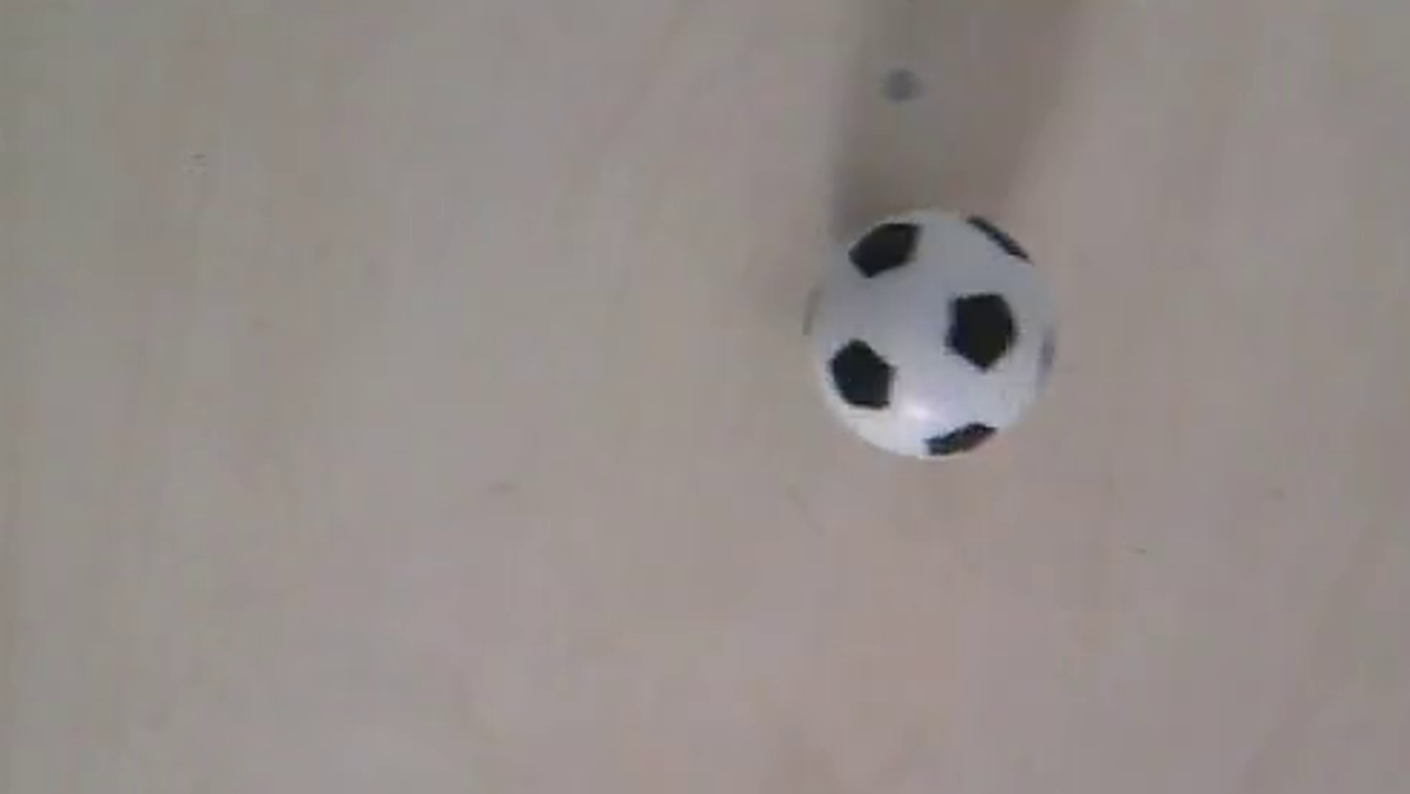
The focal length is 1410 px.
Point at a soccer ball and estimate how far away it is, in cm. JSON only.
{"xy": [935, 342], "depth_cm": 18.6}
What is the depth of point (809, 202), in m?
0.213
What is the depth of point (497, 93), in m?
0.196
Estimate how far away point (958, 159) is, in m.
0.217
